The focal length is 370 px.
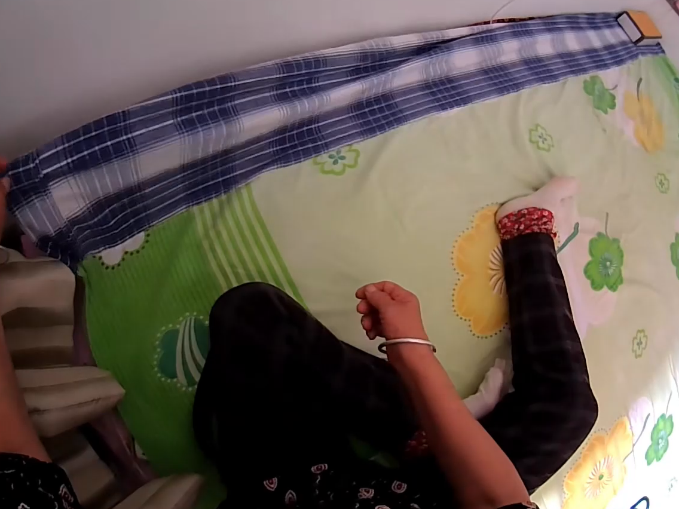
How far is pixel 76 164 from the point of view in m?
0.348

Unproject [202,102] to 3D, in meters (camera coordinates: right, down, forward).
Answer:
(-0.187, -0.205, 0.447)

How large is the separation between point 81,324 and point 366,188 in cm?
51.6

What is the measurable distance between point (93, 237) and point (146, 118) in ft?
0.634

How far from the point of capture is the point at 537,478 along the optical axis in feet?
1.307

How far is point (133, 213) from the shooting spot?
19.21 inches

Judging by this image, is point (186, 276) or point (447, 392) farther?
point (186, 276)

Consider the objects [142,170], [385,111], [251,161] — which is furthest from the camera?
[385,111]

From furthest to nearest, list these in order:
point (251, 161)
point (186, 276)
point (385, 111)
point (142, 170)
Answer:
point (385, 111) → point (251, 161) → point (186, 276) → point (142, 170)

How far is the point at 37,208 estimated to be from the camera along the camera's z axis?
1.105 ft

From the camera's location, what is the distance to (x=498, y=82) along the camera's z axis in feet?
2.396

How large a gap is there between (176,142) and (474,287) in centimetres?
53.4

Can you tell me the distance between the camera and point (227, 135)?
496 millimetres

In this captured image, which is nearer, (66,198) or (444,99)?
(66,198)

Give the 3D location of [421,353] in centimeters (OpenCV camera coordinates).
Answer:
(9.0, 10.9, 39.0)

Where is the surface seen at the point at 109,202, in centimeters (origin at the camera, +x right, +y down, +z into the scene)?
(-32.0, -7.3, 43.7)

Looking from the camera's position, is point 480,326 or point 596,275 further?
point 596,275

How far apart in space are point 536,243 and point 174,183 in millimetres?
610

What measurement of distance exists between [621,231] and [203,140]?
91.2cm

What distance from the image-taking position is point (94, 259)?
0.481 metres

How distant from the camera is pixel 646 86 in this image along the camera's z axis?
0.888 metres

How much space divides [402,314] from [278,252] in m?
0.243

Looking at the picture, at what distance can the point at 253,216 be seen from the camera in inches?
22.56
